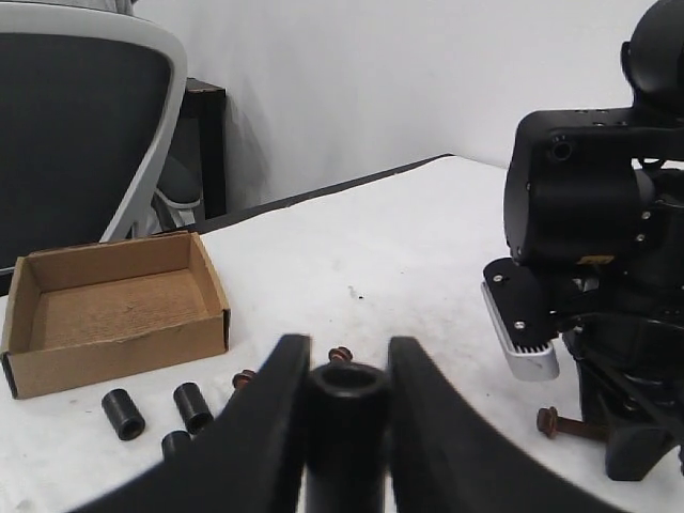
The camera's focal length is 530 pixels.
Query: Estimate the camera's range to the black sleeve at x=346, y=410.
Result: ~10.0 centimeters
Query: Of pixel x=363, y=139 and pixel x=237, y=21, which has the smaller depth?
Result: pixel x=363, y=139
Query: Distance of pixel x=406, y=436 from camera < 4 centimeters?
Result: nope
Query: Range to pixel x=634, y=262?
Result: ~26.3 centimeters
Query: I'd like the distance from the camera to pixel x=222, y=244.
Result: ~60.6 centimeters
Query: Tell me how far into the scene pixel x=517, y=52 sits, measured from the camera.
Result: ~82.8 centimeters
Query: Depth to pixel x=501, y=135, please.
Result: ~89.2 centimeters
